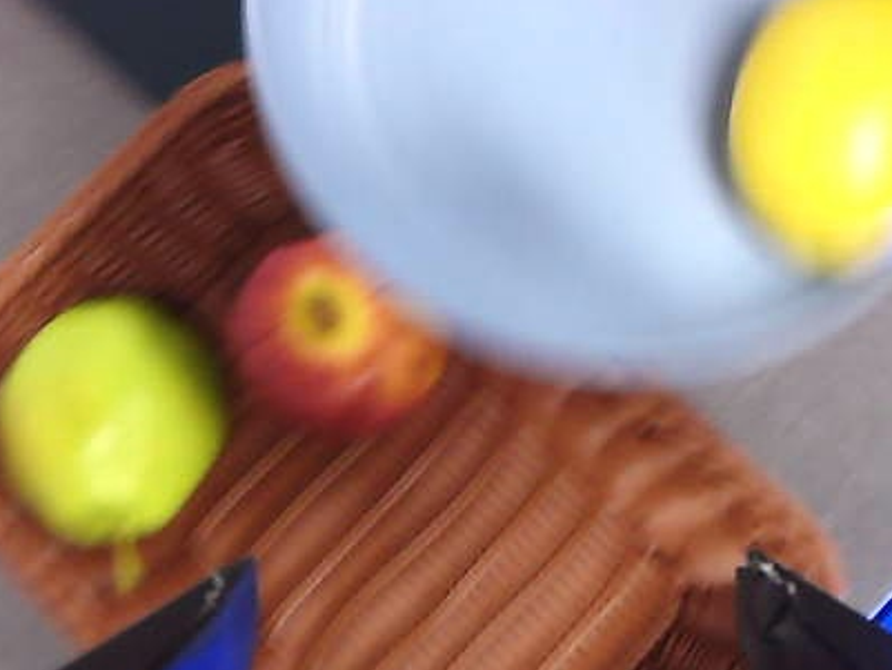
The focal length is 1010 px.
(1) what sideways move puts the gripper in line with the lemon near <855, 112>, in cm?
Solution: 8.6 cm right, roughly.
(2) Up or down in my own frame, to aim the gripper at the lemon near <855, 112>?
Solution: Go up.
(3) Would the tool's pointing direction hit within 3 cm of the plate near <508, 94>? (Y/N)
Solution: N.
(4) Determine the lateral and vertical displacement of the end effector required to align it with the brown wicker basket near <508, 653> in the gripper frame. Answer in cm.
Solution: Shift 0.3 cm right and 15.2 cm down.
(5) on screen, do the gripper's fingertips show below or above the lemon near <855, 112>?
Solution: The gripper's fingertips appear below the lemon near <855, 112> in the picture.
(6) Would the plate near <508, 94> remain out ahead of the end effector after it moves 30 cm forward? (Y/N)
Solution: N.
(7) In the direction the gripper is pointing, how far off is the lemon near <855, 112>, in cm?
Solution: Roughly 13.8 cm.
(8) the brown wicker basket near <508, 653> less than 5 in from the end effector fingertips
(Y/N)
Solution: N.
